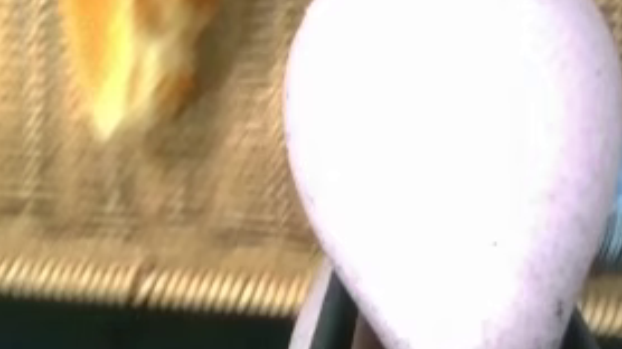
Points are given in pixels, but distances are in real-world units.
Quick check: how far is pixel (432, 258) from pixel (177, 95)? Round it.
7 inches or so.
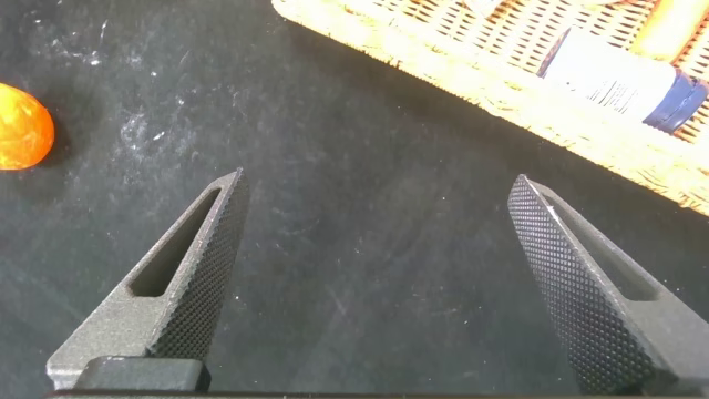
Quick check: how far is pixel (131, 180) from pixel (331, 196)? Round it.
7 inches or so.
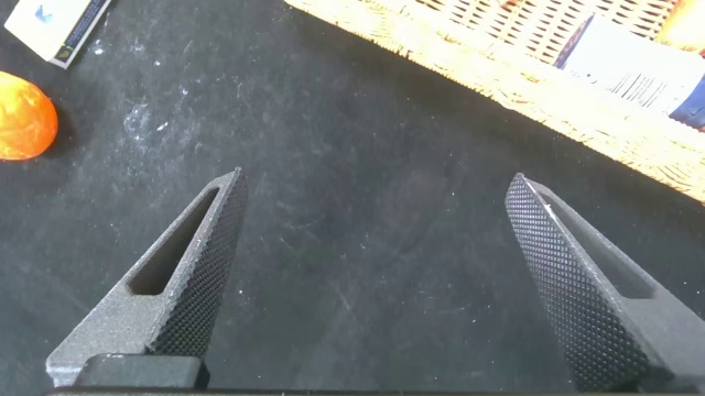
Quick check: how far is pixel (630, 36) from pixel (53, 340)? Round it.
19 inches or so.
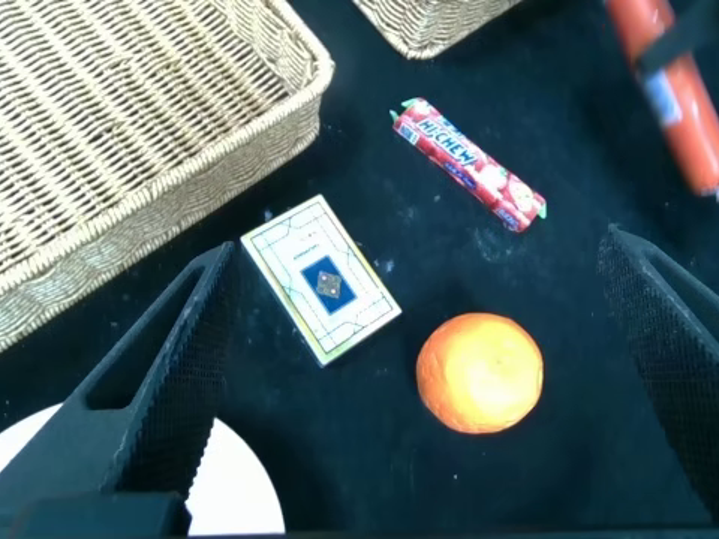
Quick check: how far is pixel (608, 102) from pixel (526, 273)? Round it.
8 inches or so.
